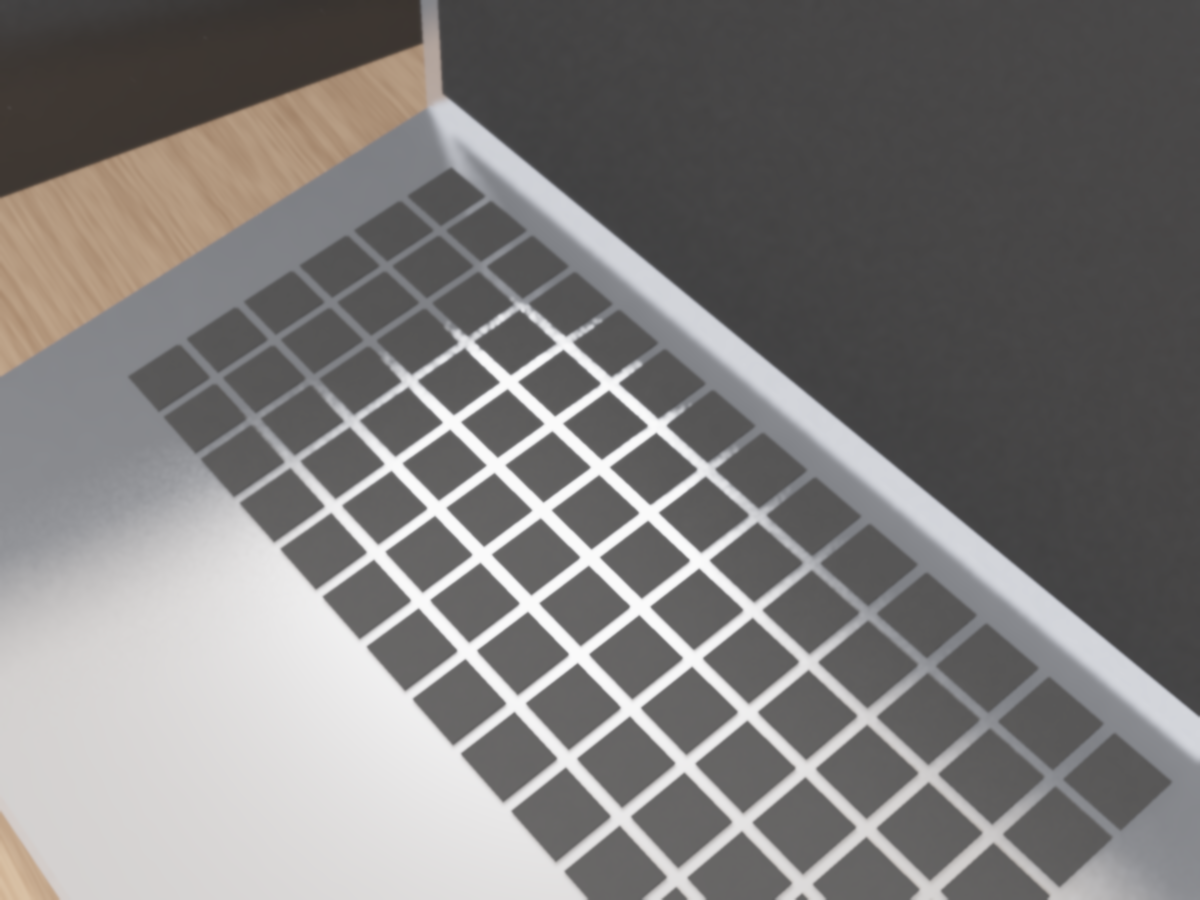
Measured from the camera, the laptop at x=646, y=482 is 17.3 inches away.
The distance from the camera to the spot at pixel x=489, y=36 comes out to 19.0 inches.
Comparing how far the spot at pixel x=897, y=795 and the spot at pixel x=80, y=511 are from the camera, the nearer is the spot at pixel x=897, y=795.
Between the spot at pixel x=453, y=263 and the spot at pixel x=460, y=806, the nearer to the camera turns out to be the spot at pixel x=460, y=806.
